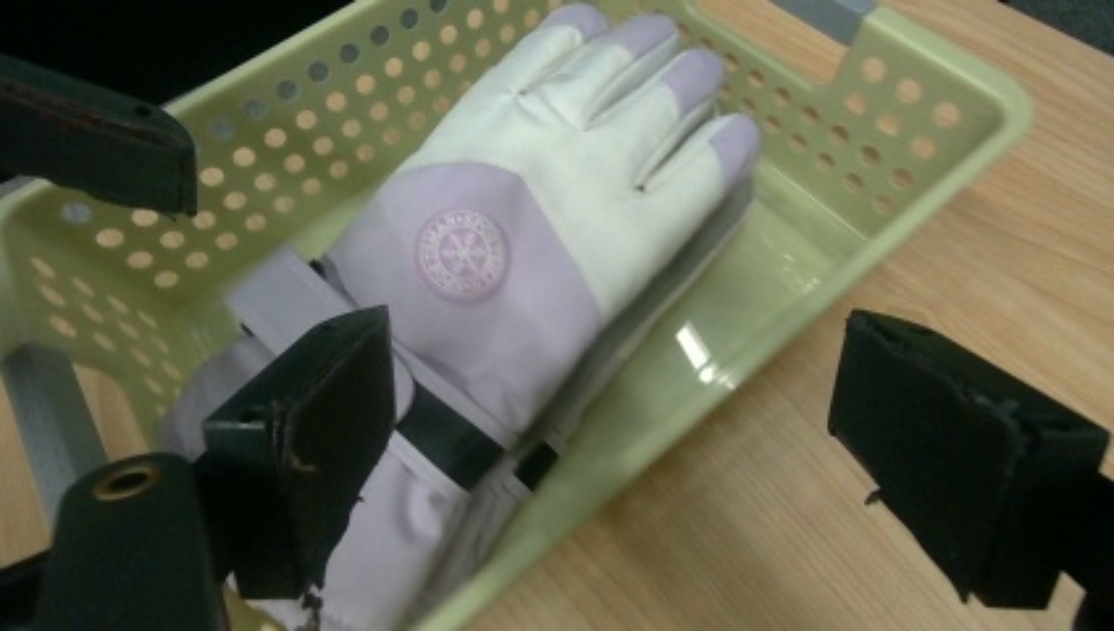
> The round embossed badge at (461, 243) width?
2.8 cm
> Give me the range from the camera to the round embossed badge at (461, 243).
18.3 cm
